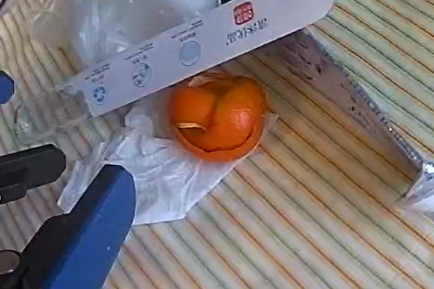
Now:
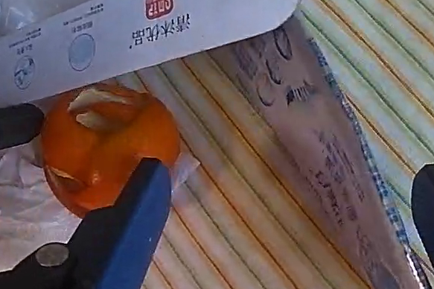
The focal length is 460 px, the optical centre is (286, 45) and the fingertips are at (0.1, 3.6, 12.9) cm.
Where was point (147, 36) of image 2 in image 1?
[238, 36]
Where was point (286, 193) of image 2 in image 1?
[340, 125]
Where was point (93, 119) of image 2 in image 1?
[208, 88]
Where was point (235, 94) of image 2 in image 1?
[294, 71]
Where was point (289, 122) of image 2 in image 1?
[325, 85]
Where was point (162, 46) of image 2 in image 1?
[249, 40]
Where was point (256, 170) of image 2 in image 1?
[317, 115]
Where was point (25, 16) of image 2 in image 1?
[121, 43]
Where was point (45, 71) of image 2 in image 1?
[159, 71]
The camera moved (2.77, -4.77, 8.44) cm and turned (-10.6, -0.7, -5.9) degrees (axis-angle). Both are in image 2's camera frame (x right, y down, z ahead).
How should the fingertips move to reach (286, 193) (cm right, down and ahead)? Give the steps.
In image 1: (340, 125)
Lens distortion: small
With the camera's turn undone = (340, 125) rotated by (10.6, 0.7, 5.9) degrees = (341, 45)
Parallax in y = 45 − 193 = -148 px
Pixels from centre = 45 − 45 = 0 px
Depth = (focal length × move down − pixels from centre × move ahead) / parallax = (460 × (-4.77) − 0 × 8.44) / (-148) = (-2194.2 − 0) / (-148) = -2194.2 / (-148) = 14.8 cm
Right of the camera = (x − centre x) × depth / focal length = (286 − 286) × 14.8 / 460 = 0.0 cm
Down from the camera = (y − centre y) × depth / focal length = (193 − 45) × 14.8 / 460 = 4.8 cm
Offset = (right, down, depth) − fingertips = (0.0, 4.8, 14.8) − (0.1, 3.6, 12.9) = (-0.1, 1.2, 1.9) cm
Is that point where the fingertips would close? maybe
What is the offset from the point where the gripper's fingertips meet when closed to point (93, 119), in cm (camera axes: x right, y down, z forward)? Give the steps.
In image 1: (208, 88)
Lens distortion: noticeable, but triangulation still works here
With the camera's turn undone = (208, 88) rotated by (10.6, 0.7, 5.9) degrees = (214, -5)
Parallax in y = -5 − 119 = -124 px
Pixels from centre = -5 − 45 = -50 px
Depth = (focal length × move down − pixels from centre × move ahead) / parallax = (460 × (-4.77) − (-50) × 8.44) / (-124) = (-2194.2 − (-422)) / (-124) = -1772.2 / (-124) = 14.3 cm
Right of the camera ≈ -6.5 cm
Down from the camera ≈ 2.5 cm
Offset = (right, down, depth) − fingertips = (-6.5, 2.5, 14.3) − (0.1, 3.6, 12.9) = (-6.6, -1.1, 1.4) cm
Is that point where the fingertips would close? no
